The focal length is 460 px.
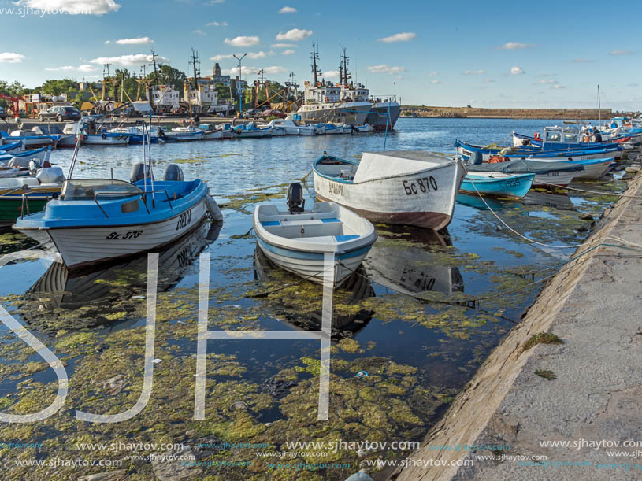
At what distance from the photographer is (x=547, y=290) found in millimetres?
8075

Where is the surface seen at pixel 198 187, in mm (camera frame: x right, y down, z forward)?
(-4015, -1729, 15164)

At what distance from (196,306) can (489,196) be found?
1470 cm

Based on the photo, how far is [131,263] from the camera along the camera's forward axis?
11.3 metres

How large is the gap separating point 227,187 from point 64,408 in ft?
64.0

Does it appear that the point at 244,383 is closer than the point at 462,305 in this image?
Yes

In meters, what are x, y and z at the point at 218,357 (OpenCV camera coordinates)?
(-1.45, 1.67, 6.57)

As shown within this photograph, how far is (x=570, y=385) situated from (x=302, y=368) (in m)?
3.42

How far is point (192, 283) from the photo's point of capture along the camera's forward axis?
32.7 feet

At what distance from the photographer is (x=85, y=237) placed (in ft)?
33.6

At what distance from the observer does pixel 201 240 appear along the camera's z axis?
45.2 feet

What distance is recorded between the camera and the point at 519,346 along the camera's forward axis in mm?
5213

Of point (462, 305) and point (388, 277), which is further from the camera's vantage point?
point (388, 277)

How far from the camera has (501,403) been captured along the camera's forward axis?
3726 mm

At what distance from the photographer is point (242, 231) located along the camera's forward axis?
574 inches

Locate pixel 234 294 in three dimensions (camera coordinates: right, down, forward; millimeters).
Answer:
(-1706, 1072, 9119)

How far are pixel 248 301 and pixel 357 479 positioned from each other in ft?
18.5

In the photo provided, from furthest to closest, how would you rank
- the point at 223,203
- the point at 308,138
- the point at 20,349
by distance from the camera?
the point at 308,138, the point at 223,203, the point at 20,349

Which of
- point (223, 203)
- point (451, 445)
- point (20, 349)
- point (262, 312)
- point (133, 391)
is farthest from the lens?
point (223, 203)

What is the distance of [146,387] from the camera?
18.9ft

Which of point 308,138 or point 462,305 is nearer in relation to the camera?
point 462,305

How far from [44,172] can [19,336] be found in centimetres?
974

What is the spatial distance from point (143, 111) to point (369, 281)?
22.8 feet
